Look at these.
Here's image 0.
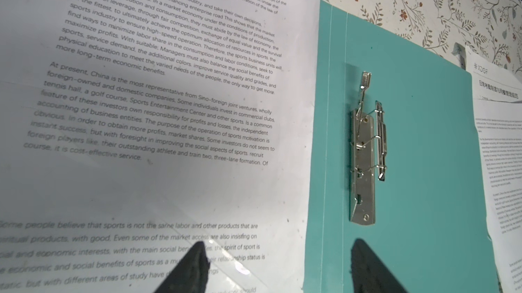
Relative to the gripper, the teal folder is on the right.
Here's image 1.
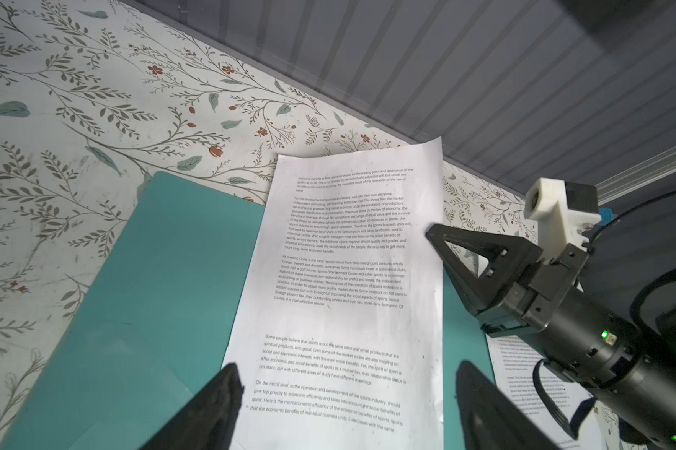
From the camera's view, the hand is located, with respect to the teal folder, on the right.
